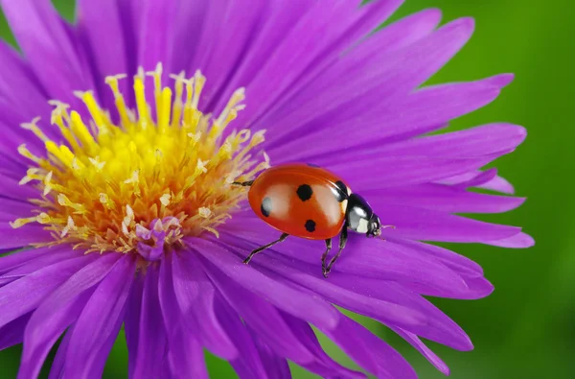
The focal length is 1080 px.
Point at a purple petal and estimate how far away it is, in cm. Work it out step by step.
Pixel: (353, 255)
Endpoints: (220, 230), (462, 280)
Size in the image = √((462 - 220)² + (280 - 230)²) = 247 px
Actual size ≈ 1.4 cm
Depth = focal length · actual size / size in the image = 1080 · 1.4 / 247 = 6.1 cm
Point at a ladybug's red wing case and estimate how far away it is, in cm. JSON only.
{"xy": [300, 201], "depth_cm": 6.2}
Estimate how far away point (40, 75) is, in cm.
7.9
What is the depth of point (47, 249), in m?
0.07
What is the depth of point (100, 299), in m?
0.06
